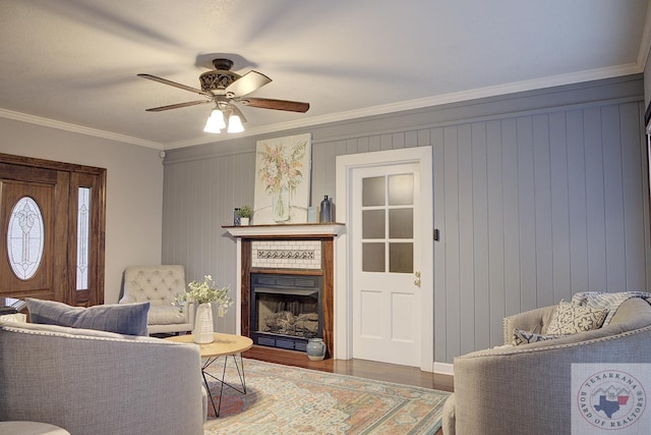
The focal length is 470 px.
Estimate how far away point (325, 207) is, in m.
4.867
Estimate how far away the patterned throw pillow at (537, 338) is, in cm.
203.3
